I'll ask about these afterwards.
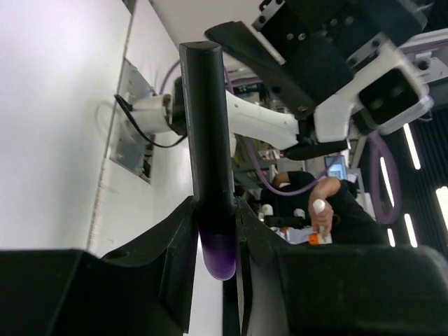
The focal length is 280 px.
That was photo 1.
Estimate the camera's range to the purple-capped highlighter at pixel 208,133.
10.2cm.
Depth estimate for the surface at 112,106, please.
46.4cm.
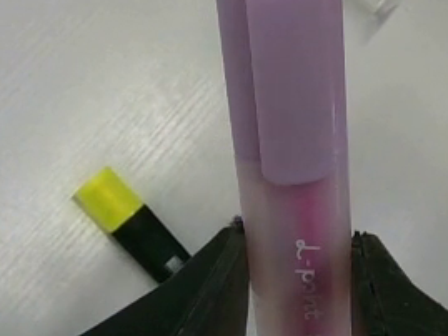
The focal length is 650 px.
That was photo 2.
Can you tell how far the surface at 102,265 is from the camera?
40.6cm.
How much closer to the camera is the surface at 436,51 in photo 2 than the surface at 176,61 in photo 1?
20.2cm.
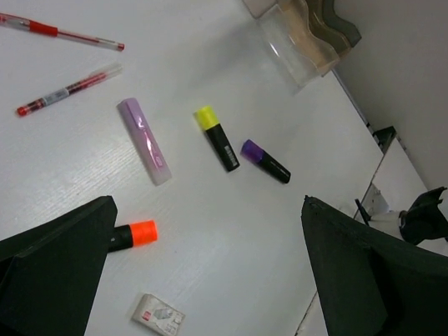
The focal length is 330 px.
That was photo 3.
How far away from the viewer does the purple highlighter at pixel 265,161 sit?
53.5cm.
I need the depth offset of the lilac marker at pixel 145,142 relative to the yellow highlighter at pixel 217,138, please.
-6.9cm.
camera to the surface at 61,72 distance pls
38.6cm.
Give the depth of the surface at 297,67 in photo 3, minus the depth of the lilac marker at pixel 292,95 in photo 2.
55.0cm.
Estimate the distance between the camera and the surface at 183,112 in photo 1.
44.1cm.
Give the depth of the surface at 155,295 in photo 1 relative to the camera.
6.6cm.
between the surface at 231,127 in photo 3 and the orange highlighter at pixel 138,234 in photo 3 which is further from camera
The surface at 231,127 in photo 3.
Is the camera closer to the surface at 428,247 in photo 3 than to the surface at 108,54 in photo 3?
No.
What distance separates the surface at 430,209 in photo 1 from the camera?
292.6cm.
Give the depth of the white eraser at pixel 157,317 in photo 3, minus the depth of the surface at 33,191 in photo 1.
6.5cm.
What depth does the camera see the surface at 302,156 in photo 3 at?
61.7cm.
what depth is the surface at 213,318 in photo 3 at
43.0cm.
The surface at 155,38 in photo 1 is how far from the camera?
62.8cm.
